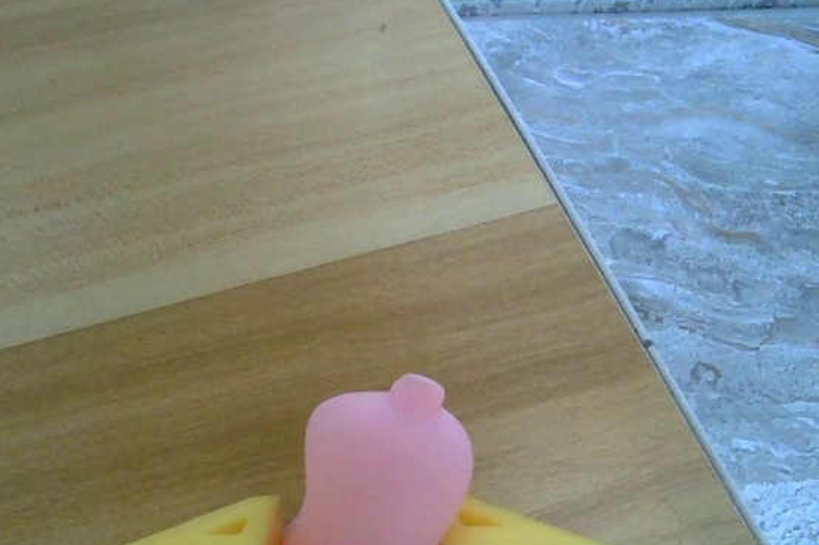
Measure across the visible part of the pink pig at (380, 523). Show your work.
Actual size ≈ 1.9 cm
Opposite edges: (303, 504), (440, 539)
Size in pixels = √((440 - 303)² + (539 - 504)²) = 141 px
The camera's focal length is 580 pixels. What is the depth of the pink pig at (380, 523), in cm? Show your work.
Depth = focal length · actual size / size in pixels = 580 · 1.9 / 141 = 7.8 cm
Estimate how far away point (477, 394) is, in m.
0.115
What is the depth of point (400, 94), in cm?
15.3
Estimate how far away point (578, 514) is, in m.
0.104
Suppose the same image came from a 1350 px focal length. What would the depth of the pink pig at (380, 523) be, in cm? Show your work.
Depth = focal length · actual size / size in pixels = 1350 · 1.9 / 141 = 18.2 cm
